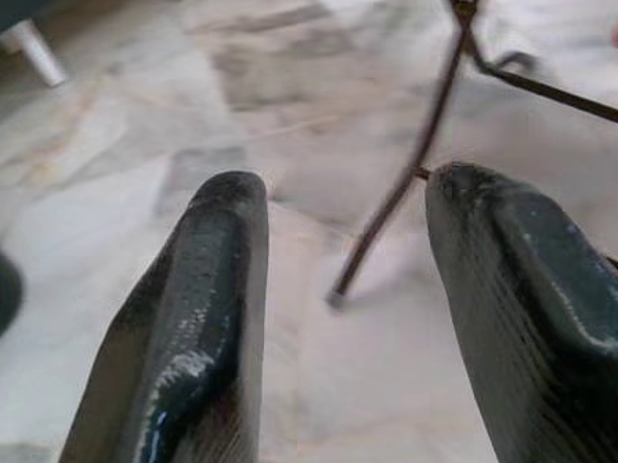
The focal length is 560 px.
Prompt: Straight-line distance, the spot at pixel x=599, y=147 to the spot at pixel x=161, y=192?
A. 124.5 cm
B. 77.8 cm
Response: B

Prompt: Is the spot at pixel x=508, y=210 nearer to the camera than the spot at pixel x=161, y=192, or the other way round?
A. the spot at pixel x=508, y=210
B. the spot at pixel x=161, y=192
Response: A

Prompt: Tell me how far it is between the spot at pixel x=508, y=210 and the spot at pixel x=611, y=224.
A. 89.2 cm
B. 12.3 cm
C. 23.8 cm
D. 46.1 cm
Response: A

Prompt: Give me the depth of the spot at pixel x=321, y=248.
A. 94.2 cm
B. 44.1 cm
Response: A

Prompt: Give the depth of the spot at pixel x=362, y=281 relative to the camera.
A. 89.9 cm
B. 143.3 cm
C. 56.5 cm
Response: A

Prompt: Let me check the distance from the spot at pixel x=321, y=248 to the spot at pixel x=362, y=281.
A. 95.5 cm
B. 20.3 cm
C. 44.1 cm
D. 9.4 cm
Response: D

